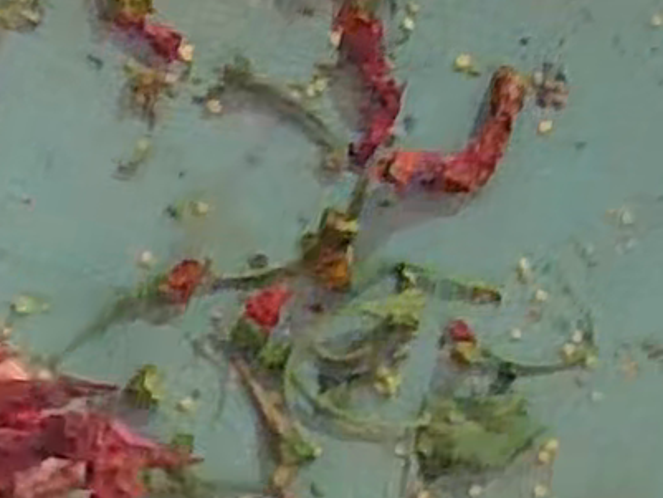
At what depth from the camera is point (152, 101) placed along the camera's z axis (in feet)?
1.107

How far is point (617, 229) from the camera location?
1.153 feet

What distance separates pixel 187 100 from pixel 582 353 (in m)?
0.130

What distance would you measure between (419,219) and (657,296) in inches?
2.83

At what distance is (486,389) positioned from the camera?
1.117 feet

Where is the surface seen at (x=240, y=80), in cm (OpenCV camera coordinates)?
(-2.5, -4.6, 34.1)

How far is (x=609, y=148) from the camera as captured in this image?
35.4 cm

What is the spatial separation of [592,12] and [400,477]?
144mm

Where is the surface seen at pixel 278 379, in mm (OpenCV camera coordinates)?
(-14, 35, 334)

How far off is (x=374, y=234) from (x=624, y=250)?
2.86 inches

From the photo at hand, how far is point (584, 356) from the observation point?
0.343 m

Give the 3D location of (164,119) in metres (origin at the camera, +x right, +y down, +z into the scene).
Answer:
(-0.046, -0.035, 0.337)

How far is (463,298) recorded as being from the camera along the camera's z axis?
1.124 feet

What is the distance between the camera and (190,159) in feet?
1.107

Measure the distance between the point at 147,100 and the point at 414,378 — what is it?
4.15 inches

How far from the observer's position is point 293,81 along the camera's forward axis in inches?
13.47

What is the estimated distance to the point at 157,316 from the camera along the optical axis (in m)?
0.331

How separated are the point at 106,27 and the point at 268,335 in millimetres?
94
